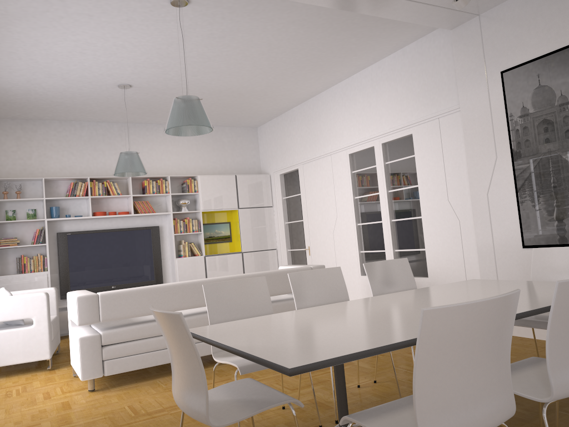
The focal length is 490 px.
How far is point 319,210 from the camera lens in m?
8.24

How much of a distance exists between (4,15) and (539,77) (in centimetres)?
504

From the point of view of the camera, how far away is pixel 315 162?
8299 mm

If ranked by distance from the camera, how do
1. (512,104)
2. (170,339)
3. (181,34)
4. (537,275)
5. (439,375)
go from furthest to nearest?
(181,34)
(512,104)
(537,275)
(170,339)
(439,375)

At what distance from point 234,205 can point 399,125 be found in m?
3.86

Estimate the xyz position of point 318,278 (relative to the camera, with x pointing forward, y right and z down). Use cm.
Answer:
(376, 26, 57)

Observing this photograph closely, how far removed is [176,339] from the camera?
6.79 feet

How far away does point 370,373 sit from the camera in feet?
13.5

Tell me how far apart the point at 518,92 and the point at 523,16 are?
72cm

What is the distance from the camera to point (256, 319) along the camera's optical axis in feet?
9.57

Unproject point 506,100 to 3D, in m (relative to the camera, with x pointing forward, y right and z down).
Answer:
(4.91, 2.21, -1.02)

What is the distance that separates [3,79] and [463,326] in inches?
256

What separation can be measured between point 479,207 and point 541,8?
6.56 feet

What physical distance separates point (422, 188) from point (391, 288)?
2.50m

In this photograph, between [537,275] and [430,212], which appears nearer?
[537,275]

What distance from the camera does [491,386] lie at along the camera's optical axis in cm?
171

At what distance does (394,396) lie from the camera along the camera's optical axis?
11.5ft

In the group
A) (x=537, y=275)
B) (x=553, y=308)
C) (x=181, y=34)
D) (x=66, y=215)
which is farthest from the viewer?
(x=66, y=215)

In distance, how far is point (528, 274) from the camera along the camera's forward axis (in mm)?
4799

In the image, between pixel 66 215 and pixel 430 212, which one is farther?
pixel 66 215

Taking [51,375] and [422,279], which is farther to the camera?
[422,279]

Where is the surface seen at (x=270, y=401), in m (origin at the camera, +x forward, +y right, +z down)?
(2.17, -0.06, 0.87)

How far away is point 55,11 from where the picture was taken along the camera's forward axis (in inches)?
182
